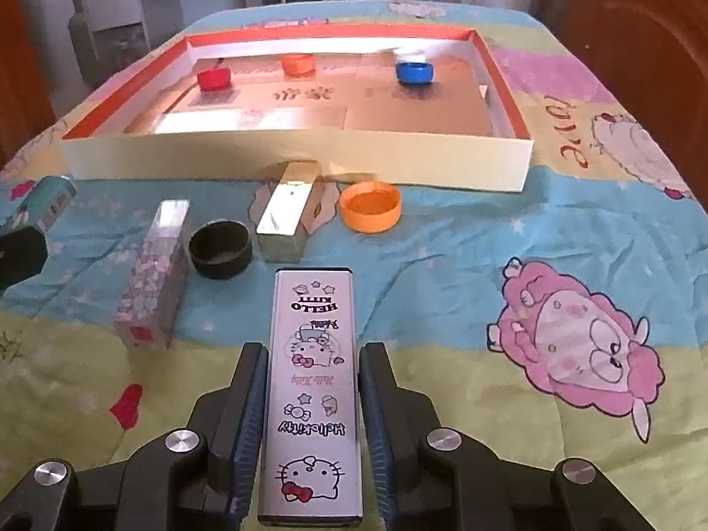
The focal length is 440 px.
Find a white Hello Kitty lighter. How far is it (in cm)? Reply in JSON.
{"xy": [314, 387], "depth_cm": 11.3}
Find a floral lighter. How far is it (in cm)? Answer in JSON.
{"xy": [152, 284], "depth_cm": 17.7}
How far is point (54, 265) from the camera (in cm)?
21.6
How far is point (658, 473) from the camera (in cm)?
10.7
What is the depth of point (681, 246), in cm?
18.8
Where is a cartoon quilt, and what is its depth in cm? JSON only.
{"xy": [576, 345], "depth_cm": 15.4}
